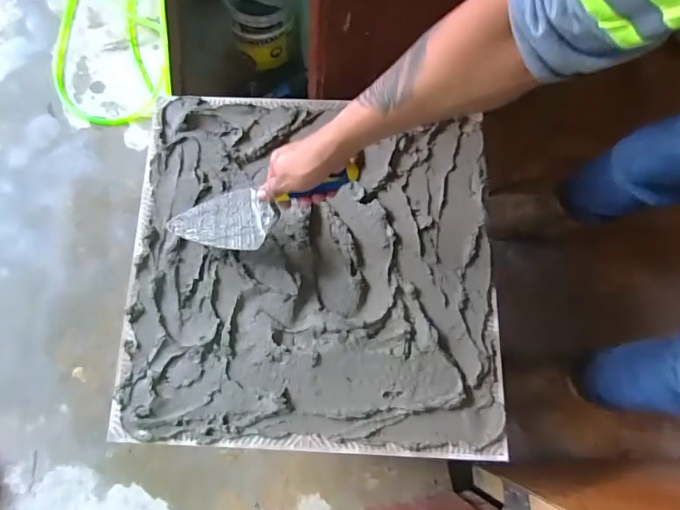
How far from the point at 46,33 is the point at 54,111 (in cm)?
24.8

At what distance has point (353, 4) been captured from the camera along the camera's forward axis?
700 millimetres

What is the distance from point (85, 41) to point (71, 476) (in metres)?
1.081

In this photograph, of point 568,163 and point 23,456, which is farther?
point 568,163

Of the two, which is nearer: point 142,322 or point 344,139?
point 344,139

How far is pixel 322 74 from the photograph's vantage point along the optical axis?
0.804m

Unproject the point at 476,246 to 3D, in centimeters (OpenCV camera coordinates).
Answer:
(22.5, -1.5, 76.1)

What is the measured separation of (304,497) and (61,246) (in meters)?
0.798

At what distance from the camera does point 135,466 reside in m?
0.902

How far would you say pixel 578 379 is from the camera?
3.039 feet

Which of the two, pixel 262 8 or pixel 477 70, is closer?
pixel 477 70

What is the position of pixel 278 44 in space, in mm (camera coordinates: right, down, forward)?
(-153, -515, 1076)

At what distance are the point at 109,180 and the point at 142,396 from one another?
2.056ft

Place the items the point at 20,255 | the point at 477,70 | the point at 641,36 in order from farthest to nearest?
the point at 20,255, the point at 477,70, the point at 641,36

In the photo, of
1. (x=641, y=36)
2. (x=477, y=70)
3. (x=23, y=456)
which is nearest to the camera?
(x=641, y=36)

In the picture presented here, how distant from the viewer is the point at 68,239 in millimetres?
1009

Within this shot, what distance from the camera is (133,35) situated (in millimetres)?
1123

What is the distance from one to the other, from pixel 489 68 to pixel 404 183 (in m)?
0.395

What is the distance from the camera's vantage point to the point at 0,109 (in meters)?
1.047

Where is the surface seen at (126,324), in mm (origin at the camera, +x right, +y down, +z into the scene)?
(-338, 110, 670)

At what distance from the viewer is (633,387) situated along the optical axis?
792mm

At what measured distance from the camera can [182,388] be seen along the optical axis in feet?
2.158

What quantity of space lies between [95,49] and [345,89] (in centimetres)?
76.2
